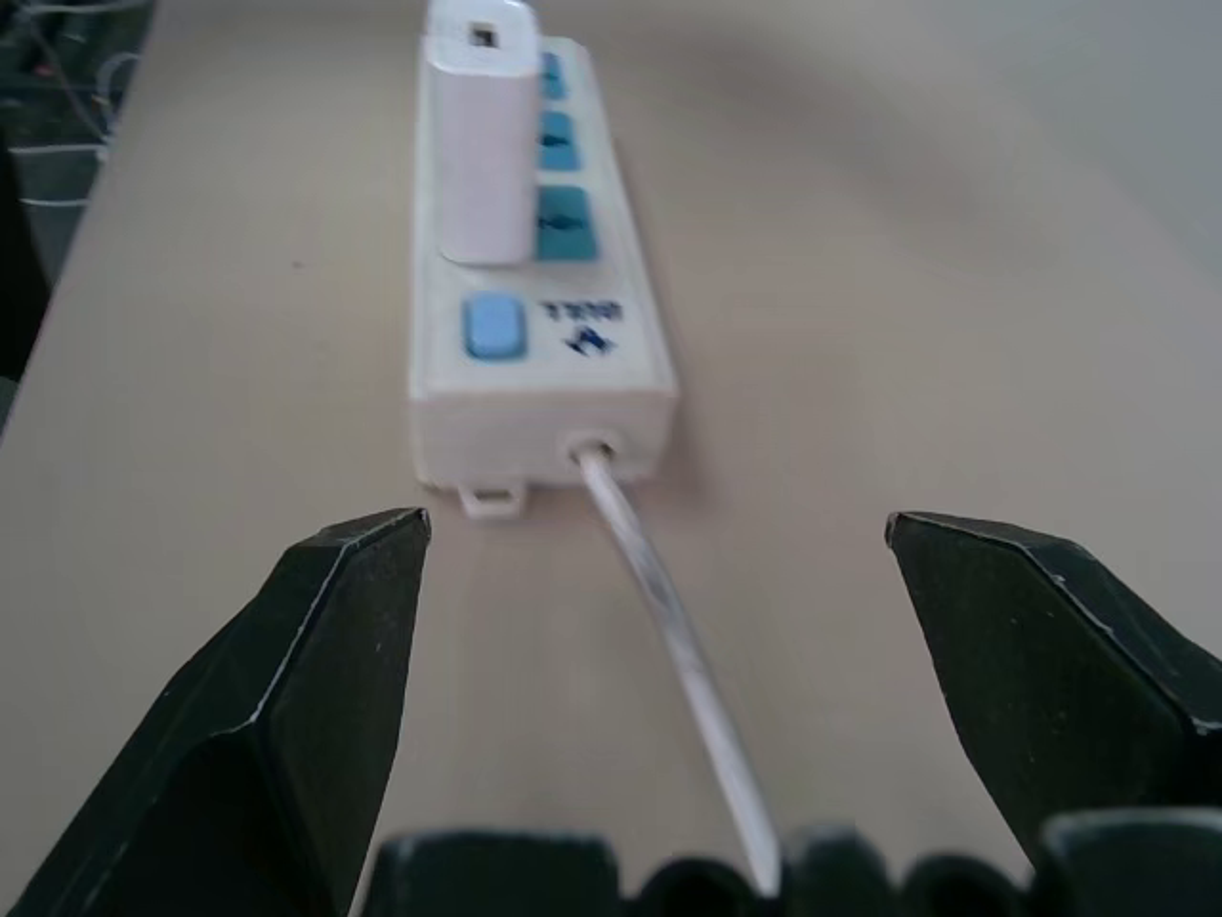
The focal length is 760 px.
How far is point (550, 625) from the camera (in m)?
0.164
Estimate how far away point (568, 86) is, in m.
0.252
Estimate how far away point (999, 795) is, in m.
0.082
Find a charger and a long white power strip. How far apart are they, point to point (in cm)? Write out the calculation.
Charger: pixel (480, 130), depth ≈ 16.3 cm
Long white power strip: pixel (545, 373), depth ≈ 16.8 cm
Difference across the image ≈ 5.4 cm
Depth difference = 16.8 − 16.3 = 0.5 cm
Distance = √(difference across the image² + depth difference²) = √(5.4² + 0.5²) = 5.4 cm
